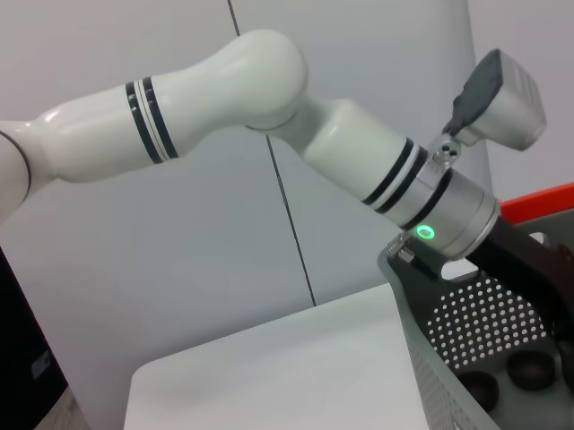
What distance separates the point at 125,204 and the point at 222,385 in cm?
28.2

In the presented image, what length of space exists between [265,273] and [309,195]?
139mm

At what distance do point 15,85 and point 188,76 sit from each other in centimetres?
41.1

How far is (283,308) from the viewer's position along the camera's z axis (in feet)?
2.81

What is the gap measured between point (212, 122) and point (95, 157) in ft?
0.29

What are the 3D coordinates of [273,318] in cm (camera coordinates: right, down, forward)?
(-3.1, 15.8, 86.0)

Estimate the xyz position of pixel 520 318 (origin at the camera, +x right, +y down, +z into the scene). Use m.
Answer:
(0.245, 0.107, 0.589)

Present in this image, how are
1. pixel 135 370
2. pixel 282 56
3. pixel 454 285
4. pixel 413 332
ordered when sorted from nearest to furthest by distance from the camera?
pixel 282 56, pixel 413 332, pixel 454 285, pixel 135 370

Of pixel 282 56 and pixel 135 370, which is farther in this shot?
pixel 135 370

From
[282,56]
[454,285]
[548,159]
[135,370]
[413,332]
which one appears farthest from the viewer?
[135,370]

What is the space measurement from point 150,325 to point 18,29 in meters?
0.44

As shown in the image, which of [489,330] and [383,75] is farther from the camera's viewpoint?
[383,75]

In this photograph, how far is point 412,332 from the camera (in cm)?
44.8

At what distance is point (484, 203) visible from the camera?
413mm

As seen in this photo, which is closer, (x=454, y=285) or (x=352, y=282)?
(x=454, y=285)

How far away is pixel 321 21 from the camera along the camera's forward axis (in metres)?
0.71

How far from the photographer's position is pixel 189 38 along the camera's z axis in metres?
0.70

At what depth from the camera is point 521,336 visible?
59.5 cm

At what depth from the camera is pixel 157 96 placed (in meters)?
0.39

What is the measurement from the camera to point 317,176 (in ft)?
2.59

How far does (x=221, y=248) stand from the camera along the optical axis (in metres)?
0.81

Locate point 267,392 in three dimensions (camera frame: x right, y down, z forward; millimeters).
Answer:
(-30, 215, 673)

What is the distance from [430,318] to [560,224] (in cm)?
16.3
